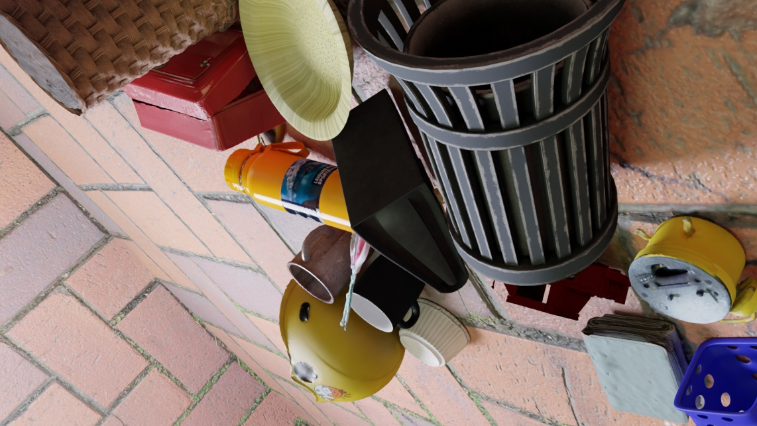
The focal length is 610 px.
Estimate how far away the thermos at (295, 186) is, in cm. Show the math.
Opposite edges: (224, 168), (346, 207)
Real span parallel to the image plane ≈ 16.8 cm
Apparent span = √((346 − 224)² + (207 − 168)²) = 128 px
Distance from the camera = focal length × real span / apparent span = 610 × 16.8 / 128 = 80.1 cm
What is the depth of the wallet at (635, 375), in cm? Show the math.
Opposite edges: (636, 315), (636, 414)
Real span parallel to the image plane ≈ 10.9 cm
Apparent span = 414 − 315 = 99 px
Distance from the camera = focal length × real span / apparent span = 610 × 10.9 / 99 = 67.2 cm
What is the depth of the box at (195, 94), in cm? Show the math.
Opposite edges: (142, 125), (255, 70)
Real span parallel to the image plane ≈ 15.0 cm
Apparent span = √((255 − 142)² + (125 − 70)²) = 126 px
Distance from the camera = focal length × real span / apparent span = 610 × 15.0 / 126 = 72.6 cm
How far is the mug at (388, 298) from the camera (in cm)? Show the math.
Opposite edges: (403, 269), (366, 322)
Real span parallel to the image plane ≈ 9.5 cm
Apparent span = √((403 − 366)² + (322 − 269)²) = 65 px
Distance from the camera = focal length × real span / apparent span = 610 × 9.5 / 65 = 89.2 cm
